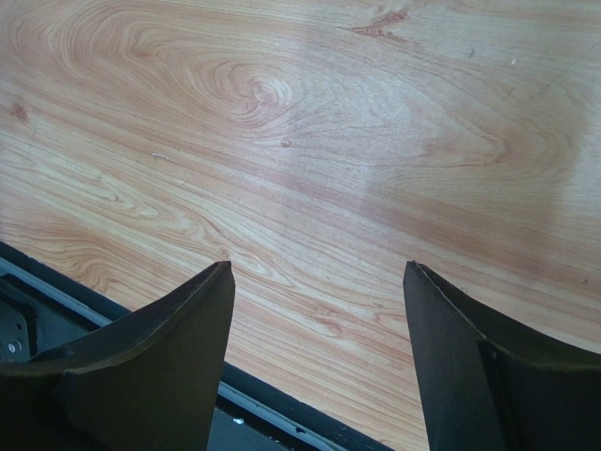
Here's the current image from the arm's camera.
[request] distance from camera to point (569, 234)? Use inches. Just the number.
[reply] 6.3
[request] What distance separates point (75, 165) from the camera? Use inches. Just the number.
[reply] 11.5
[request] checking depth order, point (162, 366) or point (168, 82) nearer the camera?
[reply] point (162, 366)
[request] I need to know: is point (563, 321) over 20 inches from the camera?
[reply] no
